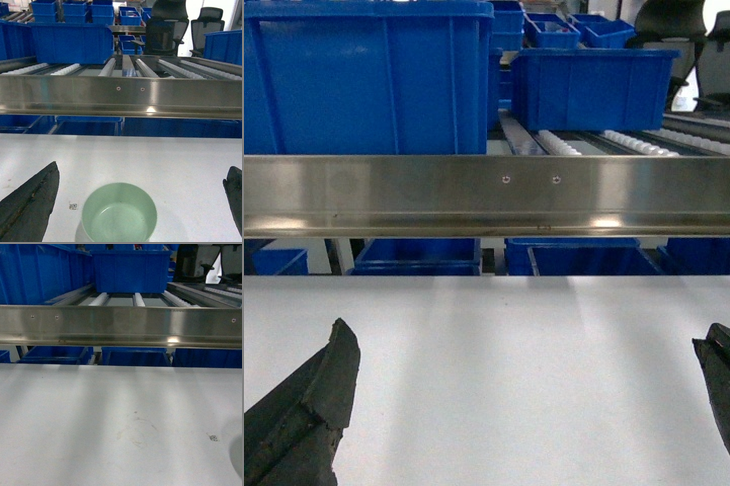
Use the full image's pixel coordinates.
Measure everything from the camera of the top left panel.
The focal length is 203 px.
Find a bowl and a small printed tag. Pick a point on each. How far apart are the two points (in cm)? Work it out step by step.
Bowl: at (119, 213), depth ~ 36.2 cm
Small printed tag: at (73, 206), depth ~ 37.5 cm
Offset in the image plane ~ 8.5 cm
Depth offset = 37.5 - 36.2 = 1.3 cm
Straight-line distance = sqrt(offset in the image plane**2 + depth offset**2) = sqrt(8.5**2 + 1.3**2) = 8.6 cm
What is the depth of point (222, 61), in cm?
114.9
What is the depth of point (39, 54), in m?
0.946
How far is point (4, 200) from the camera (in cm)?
7.2
